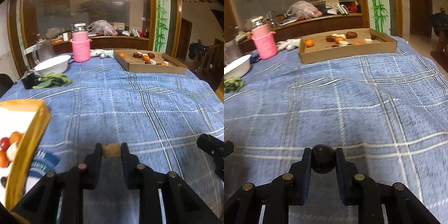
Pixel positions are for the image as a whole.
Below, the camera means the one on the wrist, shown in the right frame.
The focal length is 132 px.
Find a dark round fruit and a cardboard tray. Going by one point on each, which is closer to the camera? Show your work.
Dark round fruit: pixel (323, 161), depth: about 10.6 cm
Cardboard tray: pixel (347, 54), depth: about 32.6 cm
Comparison: 10.6 < 32.6
Closer to the camera: dark round fruit
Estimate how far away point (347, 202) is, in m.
0.062
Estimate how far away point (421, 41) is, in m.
2.437
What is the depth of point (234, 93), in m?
0.291
